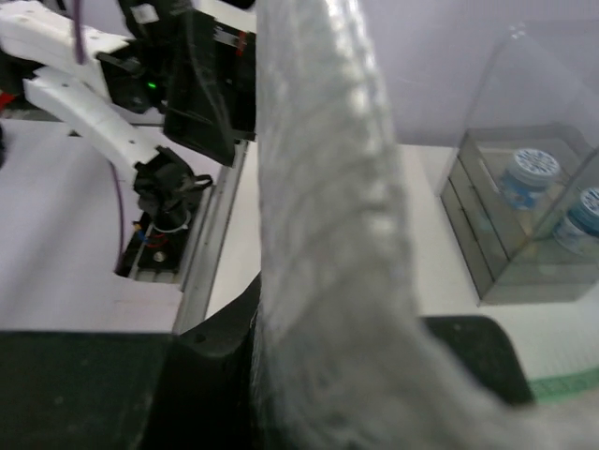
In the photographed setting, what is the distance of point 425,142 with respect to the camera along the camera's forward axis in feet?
2.854

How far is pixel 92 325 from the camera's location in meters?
0.530

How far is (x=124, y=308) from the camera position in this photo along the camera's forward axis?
550mm

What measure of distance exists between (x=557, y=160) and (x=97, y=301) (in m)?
0.713

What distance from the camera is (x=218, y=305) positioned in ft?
1.833

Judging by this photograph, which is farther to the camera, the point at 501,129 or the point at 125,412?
the point at 501,129

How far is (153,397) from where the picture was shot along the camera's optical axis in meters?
0.040

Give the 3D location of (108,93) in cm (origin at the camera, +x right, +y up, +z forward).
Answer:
(-22.7, 16.2, 43.0)

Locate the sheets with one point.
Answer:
[328, 234]

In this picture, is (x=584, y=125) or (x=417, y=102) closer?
(x=584, y=125)

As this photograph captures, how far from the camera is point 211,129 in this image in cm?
28.4

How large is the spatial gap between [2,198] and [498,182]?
884mm

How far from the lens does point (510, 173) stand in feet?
1.714

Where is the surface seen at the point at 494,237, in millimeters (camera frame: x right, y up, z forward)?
(280, -10, 522)

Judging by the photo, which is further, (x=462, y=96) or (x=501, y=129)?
(x=462, y=96)

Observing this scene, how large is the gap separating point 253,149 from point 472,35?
1.598 feet

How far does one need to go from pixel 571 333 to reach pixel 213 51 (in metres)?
0.609

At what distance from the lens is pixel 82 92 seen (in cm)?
52.2
